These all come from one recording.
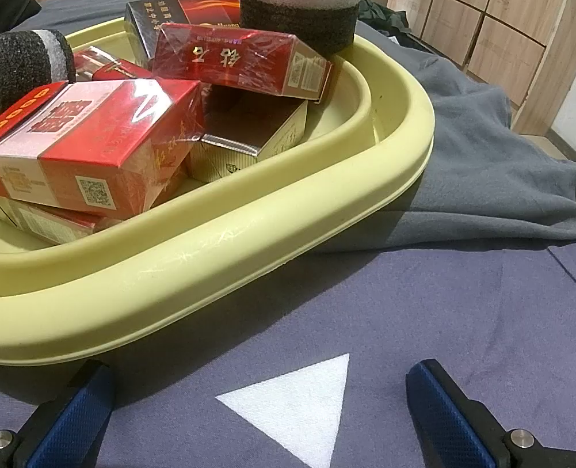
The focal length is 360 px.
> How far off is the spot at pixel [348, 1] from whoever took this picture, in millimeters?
The spot at pixel [348, 1] sits 149 mm from the camera.
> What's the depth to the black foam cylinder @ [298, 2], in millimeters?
The estimated depth of the black foam cylinder @ [298, 2] from the camera is 143 mm.
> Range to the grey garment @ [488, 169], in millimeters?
From the lens, the grey garment @ [488, 169] is about 187 mm away.
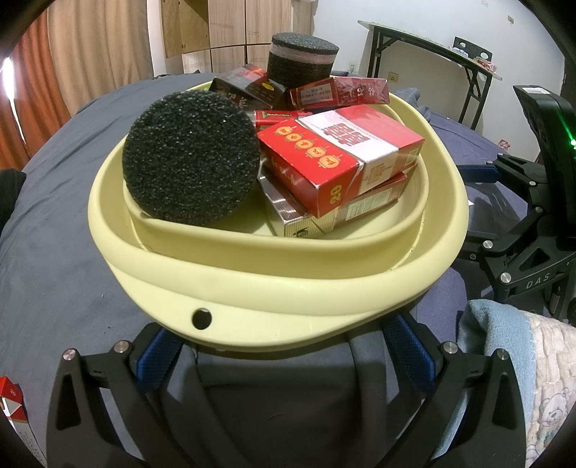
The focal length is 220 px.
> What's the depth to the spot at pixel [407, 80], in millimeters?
The range from the camera to the spot at pixel [407, 80] is 1263 mm.
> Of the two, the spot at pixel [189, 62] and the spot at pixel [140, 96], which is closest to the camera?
In the comparison between the spot at pixel [189, 62] and the spot at pixel [140, 96], the closer to the camera is the spot at pixel [140, 96].
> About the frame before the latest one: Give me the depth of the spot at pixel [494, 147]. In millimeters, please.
The distance from the camera to the spot at pixel [494, 147] is 193 mm.
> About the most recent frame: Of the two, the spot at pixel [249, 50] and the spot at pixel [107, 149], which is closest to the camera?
Between the spot at pixel [249, 50] and the spot at pixel [107, 149], the one that comes first in depth is the spot at pixel [107, 149].
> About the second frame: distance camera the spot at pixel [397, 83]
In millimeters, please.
The camera depth at the spot at pixel [397, 83] is 1323 mm.
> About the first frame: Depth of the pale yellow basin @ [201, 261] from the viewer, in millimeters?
The distance between the lens and the pale yellow basin @ [201, 261] is 82 mm.
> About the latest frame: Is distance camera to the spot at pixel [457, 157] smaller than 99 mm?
no
